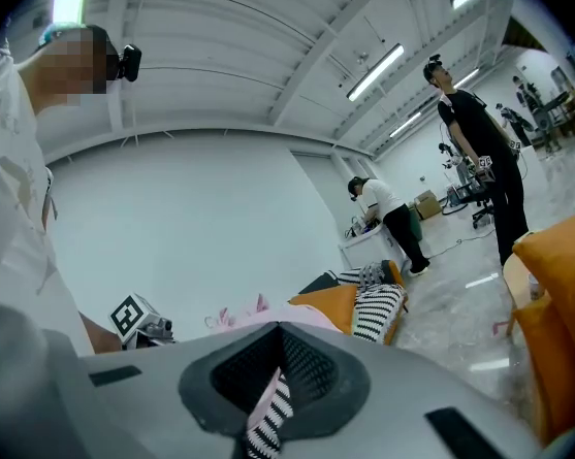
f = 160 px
1. Check: the spot at pixel x=366, y=249 nearer than 0.94 m to camera? Yes or no?
no
2. I'd like the distance from the camera to the spot at pixel x=214, y=216. Answer in m. Answer in a sentence.
The spot at pixel x=214, y=216 has a depth from the camera of 1.15 m.
3. Can you tell me whether the spot at pixel x=148, y=263 or the spot at pixel x=245, y=200 is closer to the camera? Answer in a sentence.
Of the spot at pixel x=148, y=263 and the spot at pixel x=245, y=200, the lower depth value goes to the spot at pixel x=148, y=263.
4. How far is the spot at pixel x=148, y=263 to the spot at pixel x=214, y=216? Answer in m. Answer in a sentence.
Measured in 3D, the distance from the spot at pixel x=148, y=263 to the spot at pixel x=214, y=216 is 0.58 m.
5. How far is the spot at pixel x=235, y=225 from me, looking through this camera? Answer in m. Tell me briefly.
The depth of the spot at pixel x=235, y=225 is 1.22 m.
6. Tell me how far it is between the spot at pixel x=148, y=168 and the spot at pixel x=235, y=225. Answer in m. Answer in a sentence.
The straight-line distance between the spot at pixel x=148, y=168 and the spot at pixel x=235, y=225 is 0.90 m.
7. Checking: how far is the spot at pixel x=288, y=269 from my camera right now? Answer in m. Answer in a sentence.
The distance between the lens and the spot at pixel x=288, y=269 is 1.31 m.
